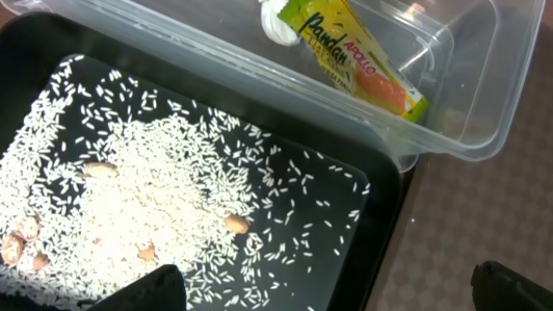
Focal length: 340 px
Prompt: How distant is the black tray at (41, 37) from the gripper fingertips?
a) 0.15 m b) 0.25 m c) 0.09 m d) 0.05 m
Response: b) 0.25 m

Prompt: Can you tell me the distance from the gripper's fingers to the snack wrapper at (318, 14)?
a) 0.12 m b) 0.19 m c) 0.30 m
Response: b) 0.19 m

